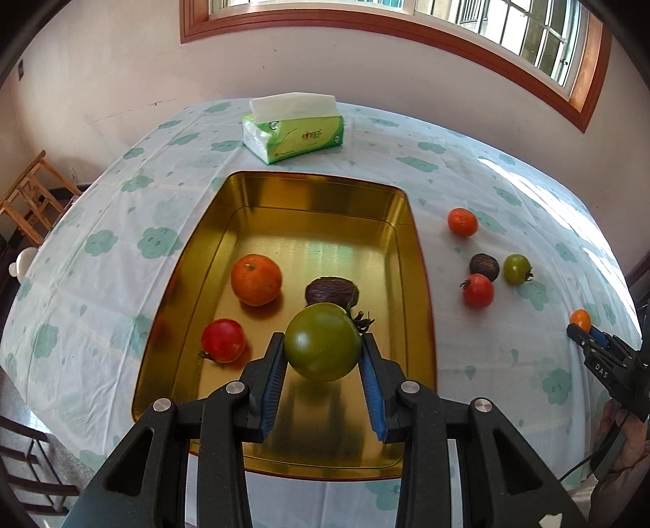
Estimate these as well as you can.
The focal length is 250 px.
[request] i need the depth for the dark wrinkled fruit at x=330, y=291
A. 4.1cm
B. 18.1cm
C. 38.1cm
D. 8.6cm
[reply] B.
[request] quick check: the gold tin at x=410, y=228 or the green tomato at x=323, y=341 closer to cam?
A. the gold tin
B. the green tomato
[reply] B.
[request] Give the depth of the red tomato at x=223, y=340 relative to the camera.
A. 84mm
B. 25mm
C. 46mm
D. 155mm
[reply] D.
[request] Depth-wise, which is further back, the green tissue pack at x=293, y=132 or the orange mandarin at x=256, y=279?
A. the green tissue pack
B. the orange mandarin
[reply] A.
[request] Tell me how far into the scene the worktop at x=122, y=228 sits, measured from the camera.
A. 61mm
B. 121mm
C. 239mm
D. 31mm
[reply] C.
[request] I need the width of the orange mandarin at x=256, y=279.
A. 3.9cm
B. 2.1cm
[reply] A.
